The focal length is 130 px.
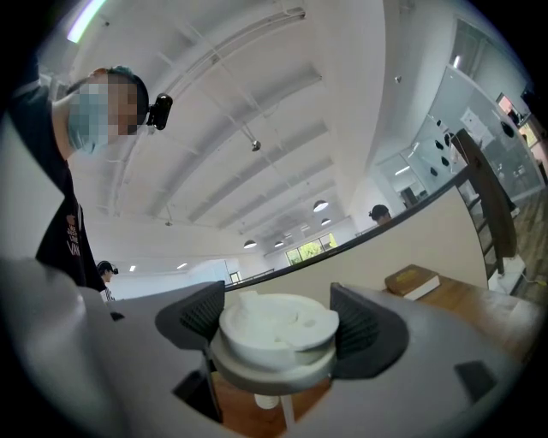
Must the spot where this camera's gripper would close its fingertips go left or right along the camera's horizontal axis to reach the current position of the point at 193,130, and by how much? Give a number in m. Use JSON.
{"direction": "left", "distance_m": 1.570}

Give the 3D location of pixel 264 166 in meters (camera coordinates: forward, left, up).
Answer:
(3.401, 0.341, 1.486)

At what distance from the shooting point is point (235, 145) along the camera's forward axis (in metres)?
2.671

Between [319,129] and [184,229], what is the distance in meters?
5.657

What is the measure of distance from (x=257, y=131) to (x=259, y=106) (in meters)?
0.623

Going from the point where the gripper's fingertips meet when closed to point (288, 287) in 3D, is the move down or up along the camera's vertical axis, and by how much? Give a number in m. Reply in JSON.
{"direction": "down", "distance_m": 0.326}

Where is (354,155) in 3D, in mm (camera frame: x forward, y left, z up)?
(2484, -1774, 1472)

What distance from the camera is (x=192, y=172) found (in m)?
2.500

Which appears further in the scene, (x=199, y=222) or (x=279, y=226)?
(x=279, y=226)

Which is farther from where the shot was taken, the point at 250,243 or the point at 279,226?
the point at 279,226

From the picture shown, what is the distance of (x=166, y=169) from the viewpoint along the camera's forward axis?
2.318m

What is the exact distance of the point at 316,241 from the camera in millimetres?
5855

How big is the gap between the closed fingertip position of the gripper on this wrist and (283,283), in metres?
0.666

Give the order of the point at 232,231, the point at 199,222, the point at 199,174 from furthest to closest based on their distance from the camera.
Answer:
the point at 232,231 > the point at 199,222 > the point at 199,174

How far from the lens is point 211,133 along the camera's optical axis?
2.145 m

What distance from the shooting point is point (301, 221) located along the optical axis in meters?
6.380

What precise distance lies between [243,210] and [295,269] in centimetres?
464.2

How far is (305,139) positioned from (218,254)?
5.290 meters

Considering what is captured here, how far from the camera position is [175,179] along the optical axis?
104.35 inches

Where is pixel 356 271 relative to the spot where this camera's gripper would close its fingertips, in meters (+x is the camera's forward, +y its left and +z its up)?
(0.444, -0.400, -0.200)

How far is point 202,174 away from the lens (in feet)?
9.759

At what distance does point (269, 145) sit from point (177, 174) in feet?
7.812

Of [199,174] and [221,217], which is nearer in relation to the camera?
[199,174]

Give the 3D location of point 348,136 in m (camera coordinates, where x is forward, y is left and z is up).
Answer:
(2.236, -1.526, 1.769)

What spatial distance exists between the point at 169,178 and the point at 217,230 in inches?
126.56

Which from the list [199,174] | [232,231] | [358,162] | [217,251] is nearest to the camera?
[358,162]

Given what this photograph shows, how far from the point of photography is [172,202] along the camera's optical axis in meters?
3.178
